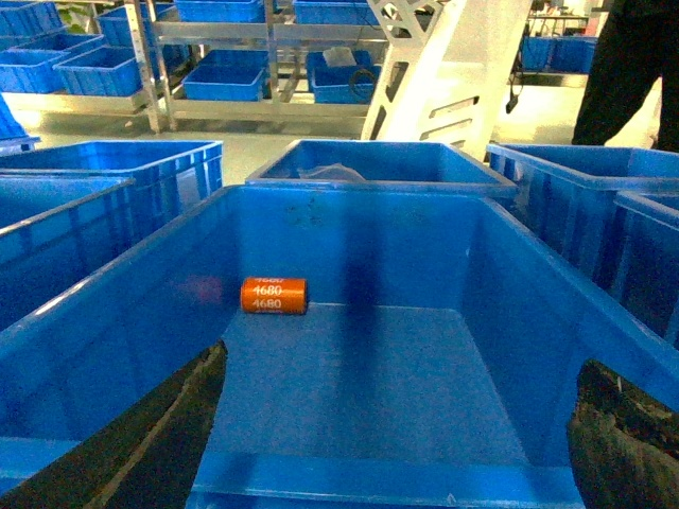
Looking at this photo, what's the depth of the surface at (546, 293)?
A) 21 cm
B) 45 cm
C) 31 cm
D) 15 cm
C
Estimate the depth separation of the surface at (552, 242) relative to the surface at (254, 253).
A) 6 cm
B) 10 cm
B
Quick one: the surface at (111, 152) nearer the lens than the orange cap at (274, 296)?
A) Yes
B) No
B
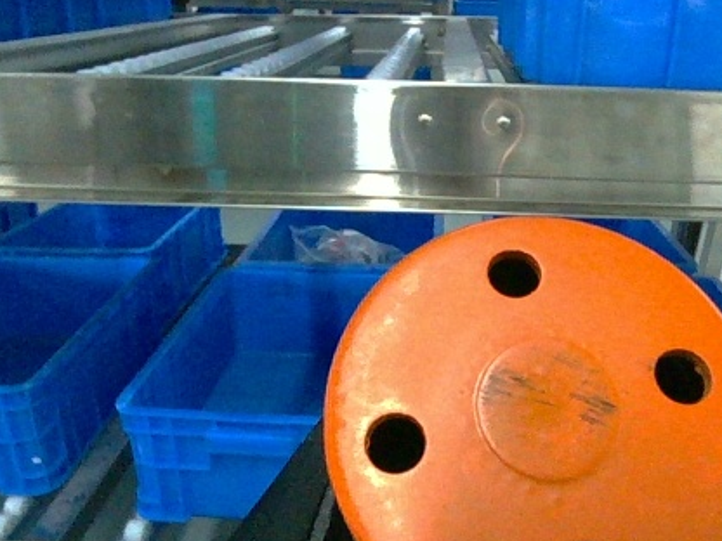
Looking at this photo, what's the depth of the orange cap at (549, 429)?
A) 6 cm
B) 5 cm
A
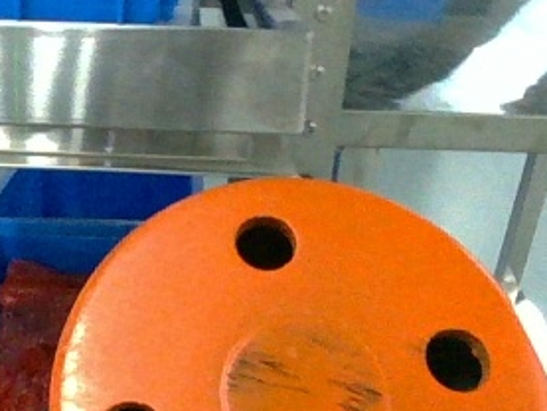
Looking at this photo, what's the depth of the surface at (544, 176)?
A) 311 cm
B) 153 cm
B
